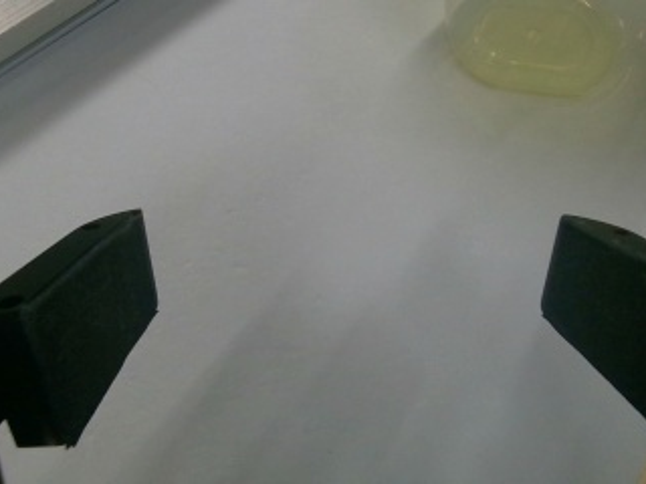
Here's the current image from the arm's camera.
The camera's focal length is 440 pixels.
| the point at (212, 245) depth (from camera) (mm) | 148 |
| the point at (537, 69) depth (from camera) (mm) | 182 |
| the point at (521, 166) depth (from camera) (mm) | 160 |
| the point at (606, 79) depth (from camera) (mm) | 179 |
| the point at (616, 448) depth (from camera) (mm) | 117 |
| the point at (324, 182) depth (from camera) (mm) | 159 |
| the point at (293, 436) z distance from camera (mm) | 120 |
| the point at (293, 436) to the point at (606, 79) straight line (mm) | 183 |
